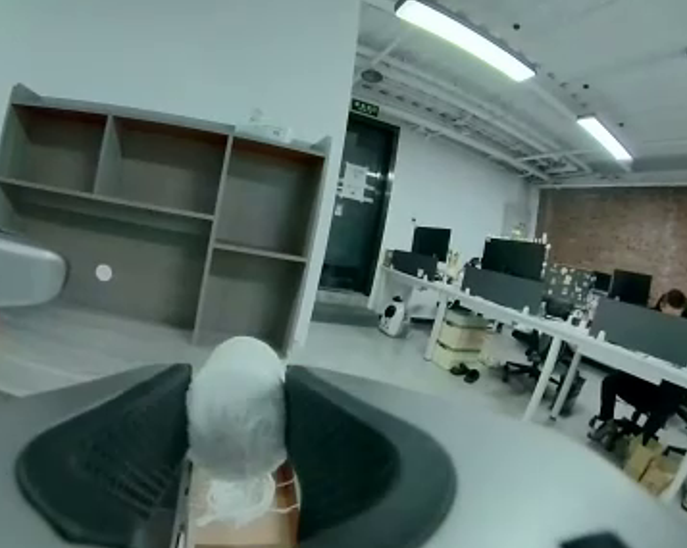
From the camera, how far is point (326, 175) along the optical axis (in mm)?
733

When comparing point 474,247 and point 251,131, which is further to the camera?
point 474,247

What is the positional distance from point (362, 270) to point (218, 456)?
4.02 m

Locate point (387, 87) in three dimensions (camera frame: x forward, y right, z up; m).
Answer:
(3.142, 0.647, 2.159)

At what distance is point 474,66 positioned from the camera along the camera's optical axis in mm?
2427

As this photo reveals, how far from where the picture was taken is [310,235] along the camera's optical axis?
75.0 cm

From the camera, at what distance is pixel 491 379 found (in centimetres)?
291.6

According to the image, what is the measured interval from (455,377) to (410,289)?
1.51m

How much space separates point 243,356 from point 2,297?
0.311 feet

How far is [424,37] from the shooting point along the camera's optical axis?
6.876 feet

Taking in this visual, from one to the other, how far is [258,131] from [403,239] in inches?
141.36

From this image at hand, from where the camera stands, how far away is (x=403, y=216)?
4.03 m

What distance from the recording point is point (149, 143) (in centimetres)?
61.4

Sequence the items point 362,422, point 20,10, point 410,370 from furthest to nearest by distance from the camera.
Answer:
1. point 410,370
2. point 20,10
3. point 362,422

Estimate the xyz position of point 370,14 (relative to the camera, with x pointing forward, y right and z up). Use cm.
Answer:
(183.2, 36.6, 199.1)

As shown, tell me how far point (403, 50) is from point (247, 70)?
7.718 feet

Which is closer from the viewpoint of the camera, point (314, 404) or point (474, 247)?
point (314, 404)

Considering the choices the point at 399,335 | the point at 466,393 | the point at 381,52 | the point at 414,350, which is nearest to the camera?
the point at 381,52

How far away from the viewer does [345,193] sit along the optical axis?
3.78 metres

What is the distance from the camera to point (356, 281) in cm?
409.5

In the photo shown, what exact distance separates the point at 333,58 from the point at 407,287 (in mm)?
3504

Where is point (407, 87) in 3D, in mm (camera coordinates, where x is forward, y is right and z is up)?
(3069, 855, 2092)

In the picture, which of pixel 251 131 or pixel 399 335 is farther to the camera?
pixel 399 335
